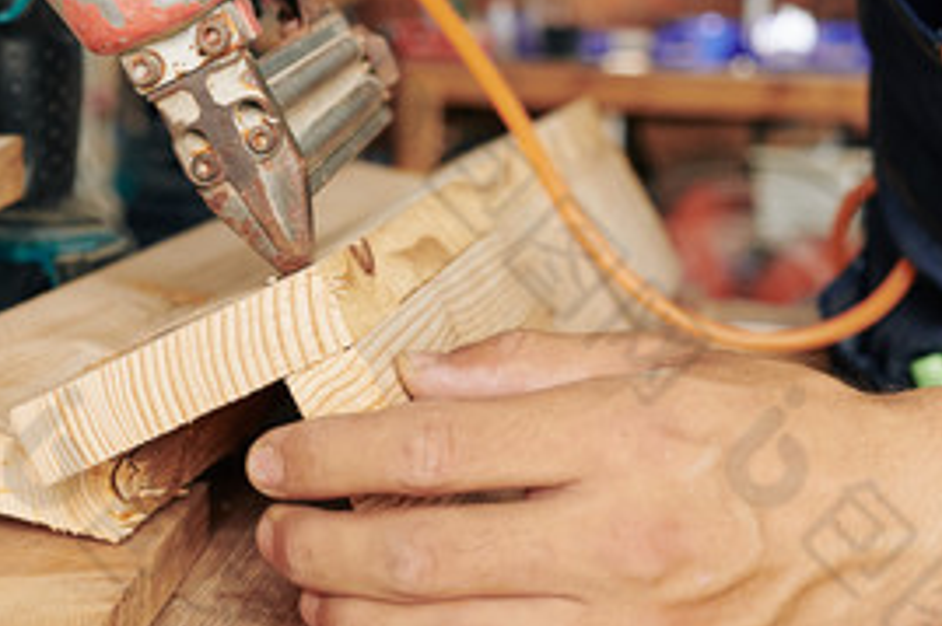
Operator: How far does the camera sit from the wooden plank near (x=341, y=295)?
A: 91.3 cm
B: 52.9 cm
Robot: B
Operator: How far does the camera sit from pixel (x=50, y=487)?
A: 91.8 cm
B: 33.1 cm
C: 55.1 cm
D: 152.7 cm
Robot: C
Operator: How far does the camera sit from pixel (x=404, y=606)?
A: 112.6 cm
B: 49.5 cm
C: 74.7 cm
Robot: B
Operator: How far does the camera sit from pixel (x=334, y=354)?
A: 90.8 cm
B: 53.1 cm
C: 31.0 cm
D: 155.4 cm
Robot: B
Operator: How far does the camera sit from pixel (x=495, y=484)?
A: 97.7 cm
B: 196.2 cm
C: 48.7 cm
Robot: C
